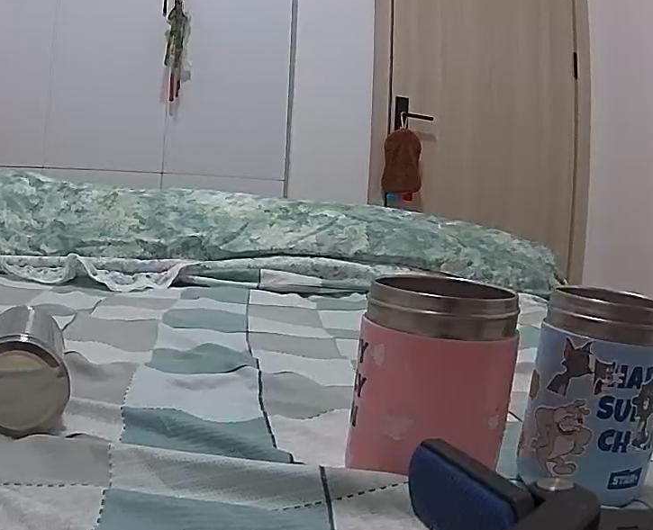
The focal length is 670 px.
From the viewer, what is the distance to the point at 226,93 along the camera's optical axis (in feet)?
7.600

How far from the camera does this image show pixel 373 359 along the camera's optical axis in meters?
0.324

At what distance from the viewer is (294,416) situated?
0.462 meters

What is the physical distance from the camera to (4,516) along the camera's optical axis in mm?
242

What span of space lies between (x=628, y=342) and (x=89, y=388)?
1.195 ft

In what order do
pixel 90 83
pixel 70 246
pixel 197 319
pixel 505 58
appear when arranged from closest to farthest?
pixel 197 319
pixel 70 246
pixel 90 83
pixel 505 58

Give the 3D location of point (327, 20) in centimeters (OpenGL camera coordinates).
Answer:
(2.6, 89.5, -236.8)

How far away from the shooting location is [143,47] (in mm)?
2248

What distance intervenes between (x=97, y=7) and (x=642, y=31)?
2036 millimetres

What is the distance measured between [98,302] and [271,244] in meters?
0.384

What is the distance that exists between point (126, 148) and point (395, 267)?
4.622 feet

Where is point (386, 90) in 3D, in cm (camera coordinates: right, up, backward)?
(23.5, 63.9, -243.0)

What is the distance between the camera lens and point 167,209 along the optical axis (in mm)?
1226

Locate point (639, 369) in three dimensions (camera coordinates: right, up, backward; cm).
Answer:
(16.5, -5.2, -32.2)

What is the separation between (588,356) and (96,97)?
7.260ft

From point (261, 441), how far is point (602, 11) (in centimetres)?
271.2

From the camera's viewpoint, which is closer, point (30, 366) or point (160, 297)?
point (30, 366)

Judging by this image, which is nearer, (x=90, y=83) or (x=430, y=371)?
(x=430, y=371)

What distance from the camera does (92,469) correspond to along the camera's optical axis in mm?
310

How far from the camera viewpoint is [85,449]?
32.2cm

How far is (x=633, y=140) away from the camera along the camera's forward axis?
2.354 meters

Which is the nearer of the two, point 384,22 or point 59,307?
point 59,307

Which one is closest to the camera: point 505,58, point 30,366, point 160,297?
point 30,366
